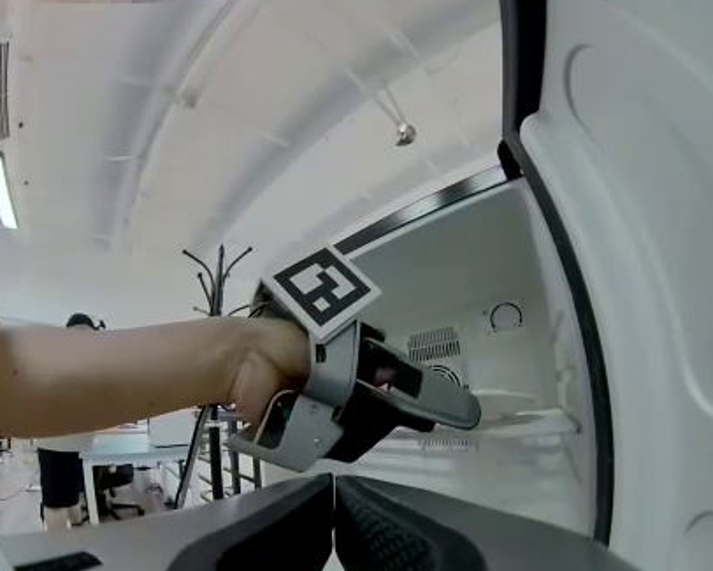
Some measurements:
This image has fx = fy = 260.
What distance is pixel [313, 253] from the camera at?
20.6 cm
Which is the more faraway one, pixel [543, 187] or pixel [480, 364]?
pixel [480, 364]
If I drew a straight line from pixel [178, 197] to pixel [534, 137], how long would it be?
458.5 cm
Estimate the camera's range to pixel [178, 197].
355.5 cm
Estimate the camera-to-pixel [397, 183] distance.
413.0 cm
